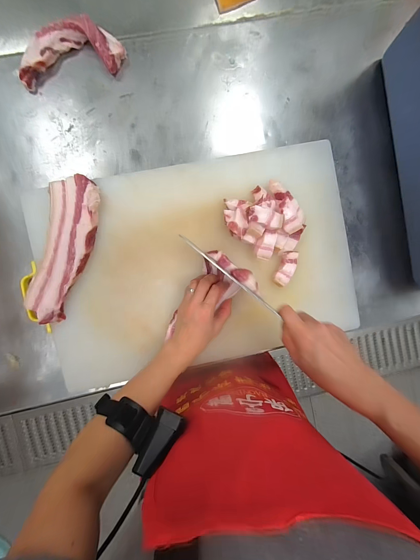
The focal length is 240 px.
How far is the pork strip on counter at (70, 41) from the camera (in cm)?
39.6
